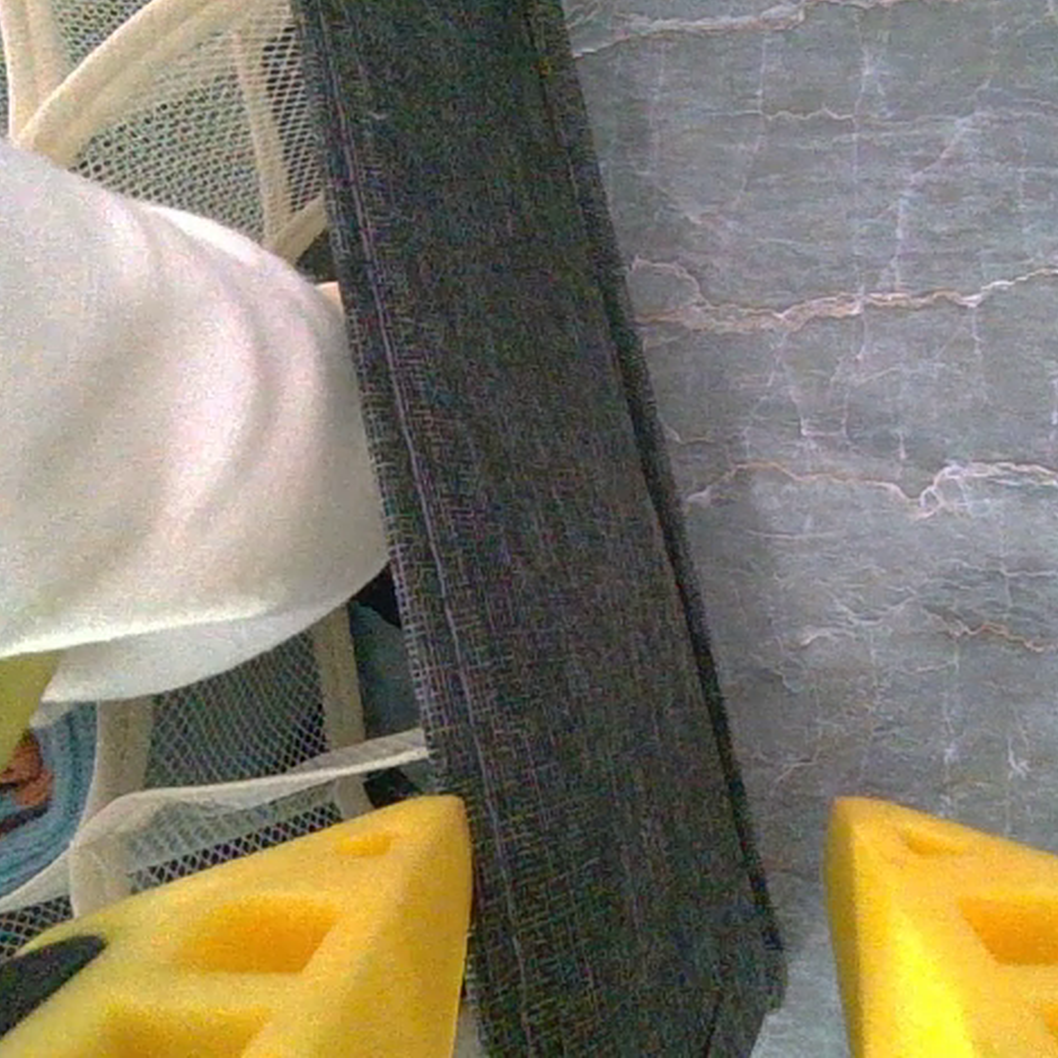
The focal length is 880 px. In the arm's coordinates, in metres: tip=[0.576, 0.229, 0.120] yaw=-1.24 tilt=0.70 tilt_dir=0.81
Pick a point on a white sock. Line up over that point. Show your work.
White sock: at (120, 450)
Spot straight below the gripper: (817, 745)
Offset right in the image ≈ -0.045 m
Offset up in the image ≈ 0.040 m
Image right, in the arm's axes = (cos(yaw), sin(yaw)) = (cos(-1.24), sin(-1.24)) = (0.325, -0.946)
Image up, in the arm's axes = (-sin(yaw), cos(yaw)) = (0.946, 0.325)
Move = offset right * image right + offset up * image up = -0.045 * (0.325, -0.946) + 0.040 * (0.946, 0.325) = (0.023, 0.056) m
Target = tip + move = (0.576, 0.229) + (0.023, 0.056) = (0.599, 0.285) m
Distance to move = sqrt(0.023^2 + 0.056^2) = 0.061 m
Lined up to begin with (within 0.02 m)? 0.061 >= 0.02, so no
